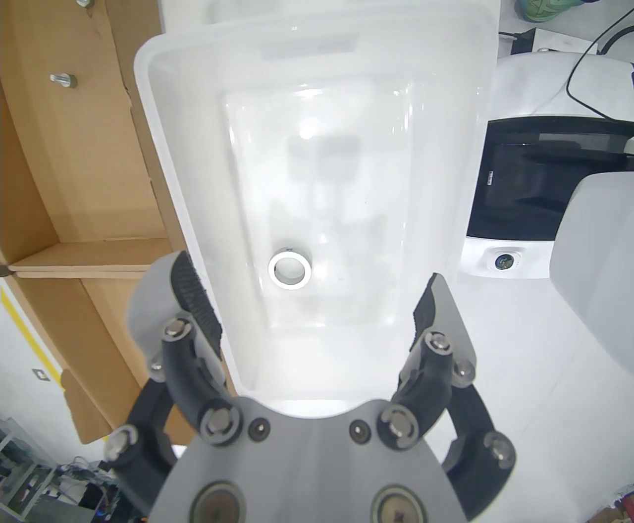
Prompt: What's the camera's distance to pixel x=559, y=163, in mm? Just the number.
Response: 542

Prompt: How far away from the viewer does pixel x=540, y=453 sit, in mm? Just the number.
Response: 1782

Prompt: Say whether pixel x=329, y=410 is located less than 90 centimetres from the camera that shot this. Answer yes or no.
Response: yes

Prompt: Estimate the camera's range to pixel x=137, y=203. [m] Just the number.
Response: 0.257

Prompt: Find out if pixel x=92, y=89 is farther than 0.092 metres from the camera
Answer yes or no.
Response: yes

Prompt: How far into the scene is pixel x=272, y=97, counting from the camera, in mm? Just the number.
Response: 210

